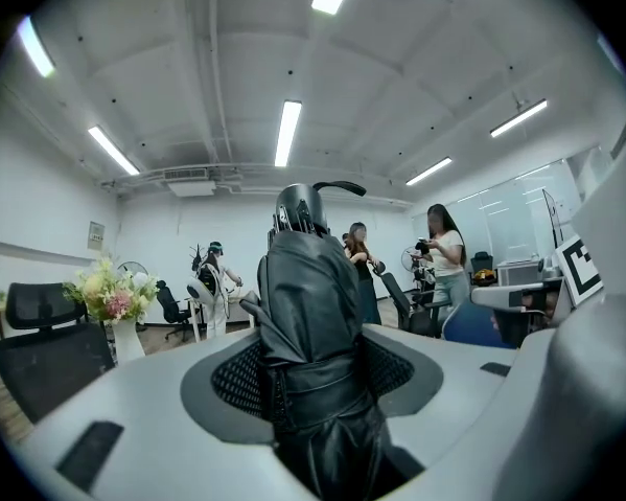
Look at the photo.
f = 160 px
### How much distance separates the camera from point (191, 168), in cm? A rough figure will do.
About 220 centimetres.

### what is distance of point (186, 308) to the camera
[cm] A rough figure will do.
About 255 centimetres.

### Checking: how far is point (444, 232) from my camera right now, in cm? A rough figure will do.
It's roughly 122 centimetres from the lens.

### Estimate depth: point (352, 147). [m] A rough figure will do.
About 2.99 metres.

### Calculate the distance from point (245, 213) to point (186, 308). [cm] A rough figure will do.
Roughly 232 centimetres.

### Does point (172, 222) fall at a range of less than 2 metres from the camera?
no

